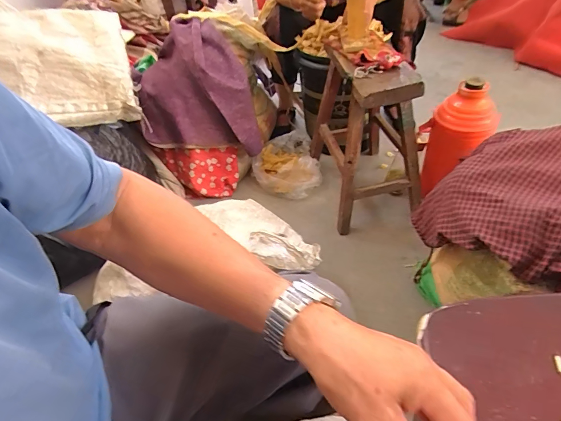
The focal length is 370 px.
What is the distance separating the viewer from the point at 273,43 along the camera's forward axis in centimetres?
120.3

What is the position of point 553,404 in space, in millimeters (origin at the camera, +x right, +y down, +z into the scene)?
(239, 170, 320)

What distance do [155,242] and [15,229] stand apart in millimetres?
99

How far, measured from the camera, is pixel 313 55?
1.159 metres

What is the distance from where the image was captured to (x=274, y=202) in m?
1.213

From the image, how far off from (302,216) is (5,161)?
38.38 inches

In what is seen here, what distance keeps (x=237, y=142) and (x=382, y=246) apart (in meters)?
0.569

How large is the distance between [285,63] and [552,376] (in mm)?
1145

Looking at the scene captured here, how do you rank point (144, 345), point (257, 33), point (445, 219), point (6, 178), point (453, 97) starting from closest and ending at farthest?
point (6, 178), point (144, 345), point (445, 219), point (453, 97), point (257, 33)

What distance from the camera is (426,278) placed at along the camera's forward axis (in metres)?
0.888

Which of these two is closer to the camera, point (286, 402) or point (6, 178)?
point (6, 178)

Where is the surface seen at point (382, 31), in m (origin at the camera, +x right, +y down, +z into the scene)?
(0.328, -0.574, 1.169)

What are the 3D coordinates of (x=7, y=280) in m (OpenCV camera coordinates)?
(-0.178, 0.046, 0.237)

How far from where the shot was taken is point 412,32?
1240 mm

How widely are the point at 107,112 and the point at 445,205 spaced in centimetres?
75.8

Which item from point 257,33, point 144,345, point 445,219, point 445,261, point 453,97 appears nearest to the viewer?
point 144,345

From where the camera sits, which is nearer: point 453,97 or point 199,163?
point 453,97

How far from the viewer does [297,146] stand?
1.371 metres

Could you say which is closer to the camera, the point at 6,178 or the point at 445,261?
the point at 6,178

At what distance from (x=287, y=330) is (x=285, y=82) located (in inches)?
49.22

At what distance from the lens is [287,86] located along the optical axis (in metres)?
1.361

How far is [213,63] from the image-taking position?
1098 millimetres

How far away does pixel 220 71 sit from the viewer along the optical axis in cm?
108.3
